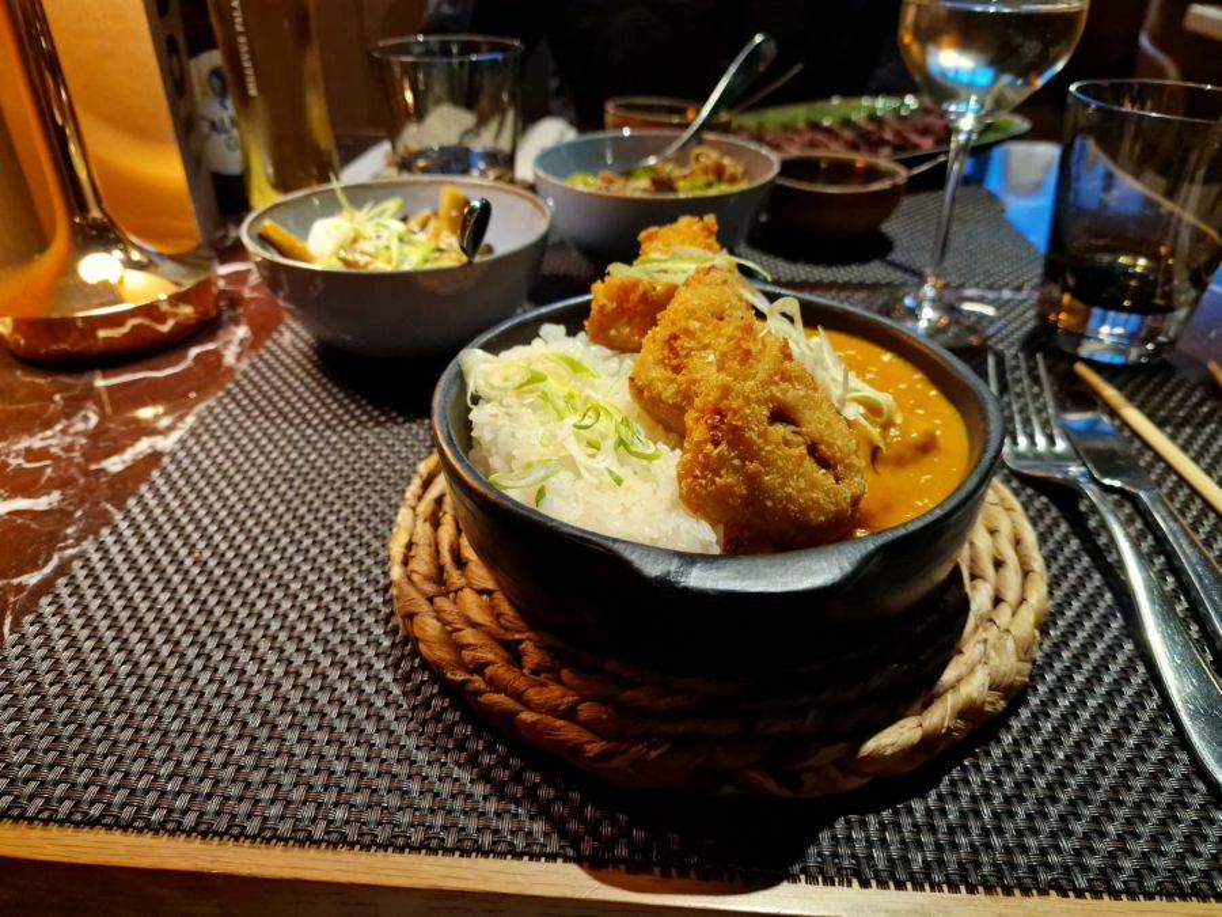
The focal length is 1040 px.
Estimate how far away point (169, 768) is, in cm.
31.4
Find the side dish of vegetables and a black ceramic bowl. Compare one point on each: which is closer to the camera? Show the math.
Side dish of vegetables: at (379, 237), depth ≈ 54.9 cm
Black ceramic bowl: at (713, 584), depth ≈ 28.1 cm
Compare the depths: 28.1 < 54.9
Closer: black ceramic bowl
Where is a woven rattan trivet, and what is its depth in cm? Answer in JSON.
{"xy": [712, 711], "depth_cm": 31.3}
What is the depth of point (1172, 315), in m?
0.54
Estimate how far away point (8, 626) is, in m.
0.36
